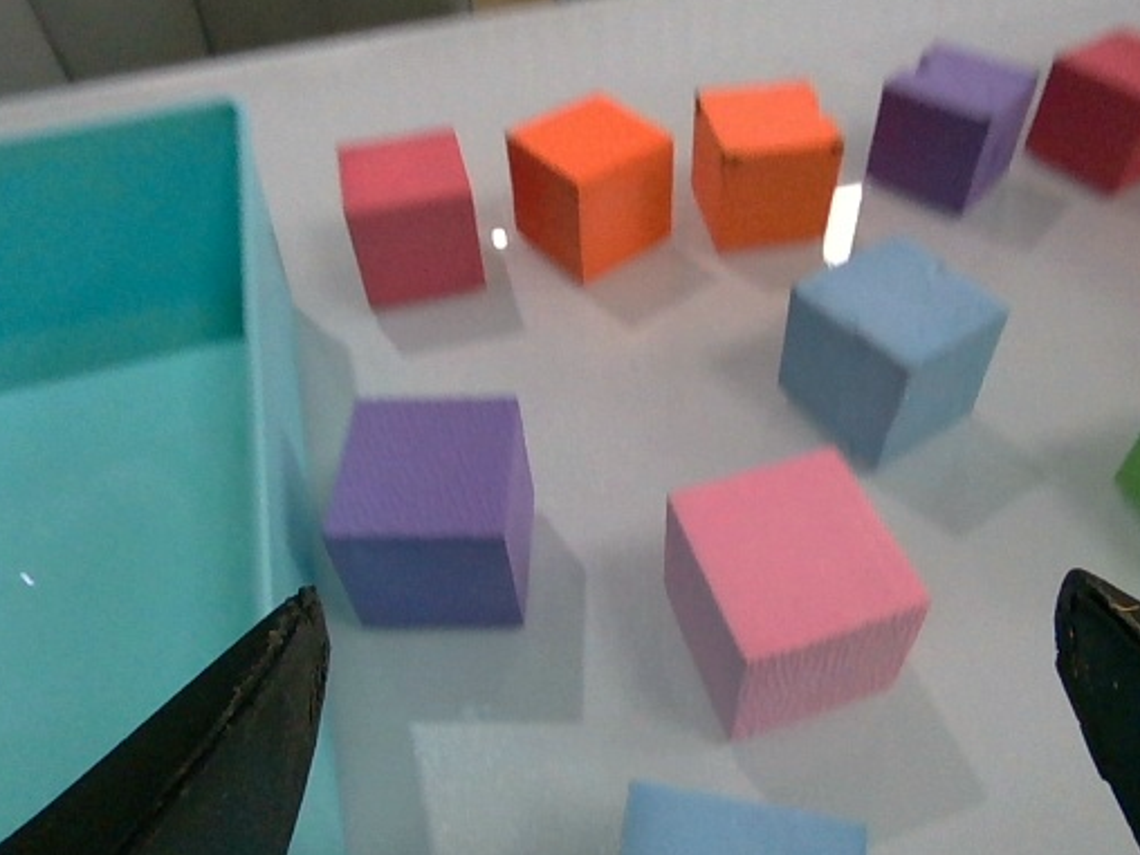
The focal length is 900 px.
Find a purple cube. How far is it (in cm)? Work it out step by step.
Pixel: (952, 115)
Endpoints: (926, 201), (970, 52)
Apparent size = sqrt((970 - 926)^2 + (201 - 52)^2) = 155 px
True size ≈ 8.3 cm
Distance from the camera = focal length * true size / apparent size = 900 * 8.3 / 155 = 48.2 cm
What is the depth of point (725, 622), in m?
0.259
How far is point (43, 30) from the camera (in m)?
0.760
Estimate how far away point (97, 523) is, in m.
0.367
